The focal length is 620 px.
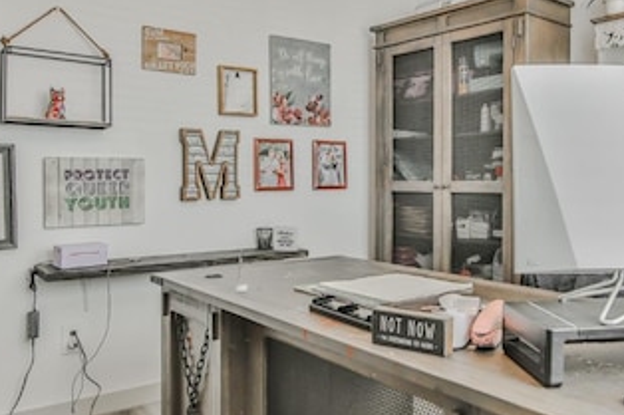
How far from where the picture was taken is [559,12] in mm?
3008

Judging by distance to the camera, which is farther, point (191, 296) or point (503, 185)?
point (503, 185)

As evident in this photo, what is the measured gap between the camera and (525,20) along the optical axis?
2.88m

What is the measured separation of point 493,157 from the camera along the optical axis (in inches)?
124

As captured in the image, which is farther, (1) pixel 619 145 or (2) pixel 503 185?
(2) pixel 503 185

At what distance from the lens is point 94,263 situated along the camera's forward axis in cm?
297

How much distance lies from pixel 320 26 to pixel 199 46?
800mm

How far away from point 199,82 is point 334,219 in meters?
1.16

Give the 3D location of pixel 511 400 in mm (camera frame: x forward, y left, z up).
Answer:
(883, -295, -283)

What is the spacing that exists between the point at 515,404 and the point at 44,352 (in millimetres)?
2662

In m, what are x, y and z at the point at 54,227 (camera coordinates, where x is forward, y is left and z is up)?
(3.03, 1.13, -0.08)

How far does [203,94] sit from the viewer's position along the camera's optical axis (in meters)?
3.40

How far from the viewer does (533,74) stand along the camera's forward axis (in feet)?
3.38

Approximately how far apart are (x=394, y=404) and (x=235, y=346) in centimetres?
56

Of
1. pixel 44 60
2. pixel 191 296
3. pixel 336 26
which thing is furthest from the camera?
pixel 336 26

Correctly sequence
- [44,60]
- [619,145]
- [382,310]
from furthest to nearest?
[44,60], [382,310], [619,145]

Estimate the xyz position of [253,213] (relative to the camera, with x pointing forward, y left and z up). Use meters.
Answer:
(3.57, 0.31, -0.03)

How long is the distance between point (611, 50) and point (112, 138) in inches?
96.4

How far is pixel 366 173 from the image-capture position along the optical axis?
400cm

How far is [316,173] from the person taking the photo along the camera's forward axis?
378cm

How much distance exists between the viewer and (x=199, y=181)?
11.1 feet

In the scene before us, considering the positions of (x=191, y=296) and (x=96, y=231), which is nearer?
(x=191, y=296)

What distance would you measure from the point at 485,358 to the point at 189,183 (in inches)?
97.3
